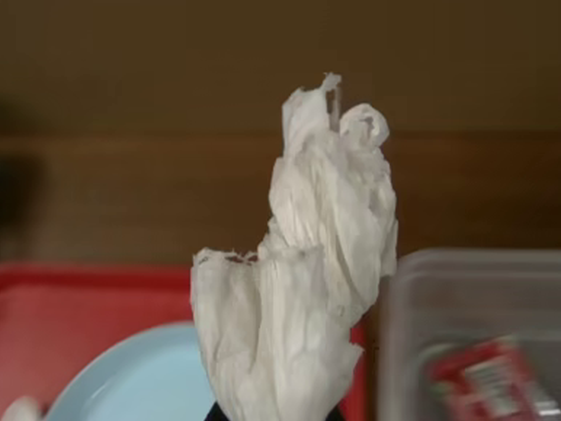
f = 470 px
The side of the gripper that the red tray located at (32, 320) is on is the left.
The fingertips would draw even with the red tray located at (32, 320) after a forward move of 20.4 cm.
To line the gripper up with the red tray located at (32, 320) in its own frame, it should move 17.7 cm left and 13.8 cm down.
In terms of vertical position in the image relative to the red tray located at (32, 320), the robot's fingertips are further down.
